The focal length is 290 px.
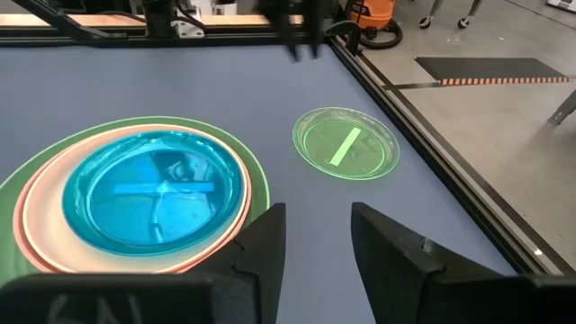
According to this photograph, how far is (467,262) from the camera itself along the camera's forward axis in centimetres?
6.3

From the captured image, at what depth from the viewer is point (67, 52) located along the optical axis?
53.8cm

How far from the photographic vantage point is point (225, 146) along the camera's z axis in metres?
0.32

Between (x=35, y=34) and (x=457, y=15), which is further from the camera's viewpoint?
(x=457, y=15)

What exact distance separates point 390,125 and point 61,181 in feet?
1.42

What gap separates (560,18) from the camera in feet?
12.93

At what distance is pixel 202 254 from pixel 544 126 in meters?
2.76

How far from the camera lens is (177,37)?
23.40 inches

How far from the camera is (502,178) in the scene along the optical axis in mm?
1714

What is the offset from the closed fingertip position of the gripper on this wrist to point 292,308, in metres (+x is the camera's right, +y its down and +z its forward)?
(-0.008, 0.108, 0.150)

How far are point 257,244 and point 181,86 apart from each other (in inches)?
18.94

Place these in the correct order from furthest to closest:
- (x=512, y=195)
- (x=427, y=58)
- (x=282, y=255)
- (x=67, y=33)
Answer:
1. (x=427, y=58)
2. (x=512, y=195)
3. (x=67, y=33)
4. (x=282, y=255)

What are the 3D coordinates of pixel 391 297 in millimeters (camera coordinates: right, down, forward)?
(26, 34, 74)

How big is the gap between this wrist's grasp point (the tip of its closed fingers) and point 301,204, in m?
0.23

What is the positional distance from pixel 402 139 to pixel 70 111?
494 millimetres

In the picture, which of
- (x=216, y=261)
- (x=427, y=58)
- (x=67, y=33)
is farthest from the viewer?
(x=427, y=58)

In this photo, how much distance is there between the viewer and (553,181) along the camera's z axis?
1.74m

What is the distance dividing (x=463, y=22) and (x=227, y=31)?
3.83 meters

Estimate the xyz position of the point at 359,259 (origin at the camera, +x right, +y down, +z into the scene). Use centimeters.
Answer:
(2.3, 3.1, 9.7)

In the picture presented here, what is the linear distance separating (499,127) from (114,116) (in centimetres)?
243.3

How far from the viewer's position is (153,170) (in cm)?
30.6

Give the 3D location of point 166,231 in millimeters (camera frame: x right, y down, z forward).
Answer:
(-108, 58, 256)

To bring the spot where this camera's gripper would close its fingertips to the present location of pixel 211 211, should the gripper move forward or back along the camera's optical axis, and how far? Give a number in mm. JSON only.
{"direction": "forward", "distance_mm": 167}

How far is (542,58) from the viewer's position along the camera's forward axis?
118.22 inches

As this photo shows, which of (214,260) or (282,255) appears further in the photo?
(282,255)

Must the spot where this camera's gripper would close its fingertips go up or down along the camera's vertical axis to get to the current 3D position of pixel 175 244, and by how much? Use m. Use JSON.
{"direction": "down", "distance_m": 0.046}

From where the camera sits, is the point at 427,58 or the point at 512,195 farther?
the point at 427,58
